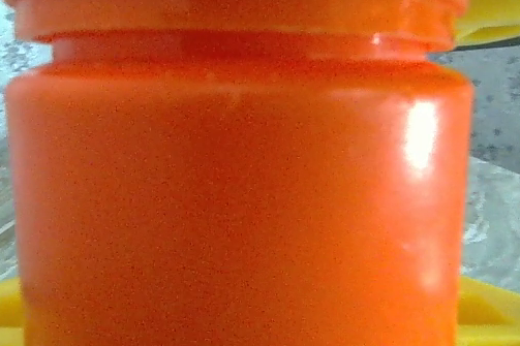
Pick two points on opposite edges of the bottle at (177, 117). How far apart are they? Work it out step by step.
Actual span ≈ 6.0 cm
Endpoints: (8, 117), (469, 117)
Apparent span = 469 - 8 = 461 px
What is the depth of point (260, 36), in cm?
4.6
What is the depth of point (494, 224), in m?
0.471
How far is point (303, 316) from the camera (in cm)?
4.6
